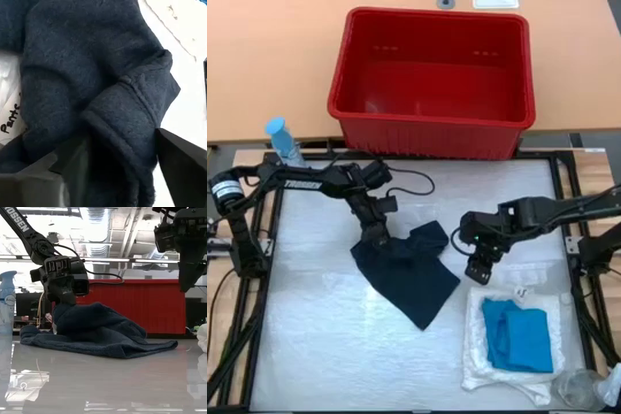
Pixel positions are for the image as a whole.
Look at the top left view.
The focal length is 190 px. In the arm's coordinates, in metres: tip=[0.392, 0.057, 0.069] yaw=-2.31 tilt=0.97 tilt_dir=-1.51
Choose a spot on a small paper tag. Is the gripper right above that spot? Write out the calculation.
Small paper tag: at (8, 117)
Where the gripper would land: (123, 137)
Error right in the picture ≈ -0.045 m
Error up in the picture ≈ 0.015 m
Picture right, in the arm's axes = (cos(yaw), sin(yaw)) = (cos(-2.31), sin(-2.31)) = (-0.674, -0.739)
Picture up, in the arm's axes = (-sin(yaw), cos(yaw)) = (0.739, -0.674)
Move = error right * picture right + error up * picture up = -0.045 * (-0.674, -0.739) + 0.015 * (0.739, -0.674) = (0.041, 0.023) m
Target = tip + move = (0.392, 0.057) + (0.041, 0.023) = (0.433, 0.080) m
Length of the move = sqrt(0.041^2 + 0.023^2) = 0.047 m
Lined up (within 0.02 m)? 0.047 >= 0.02, so no
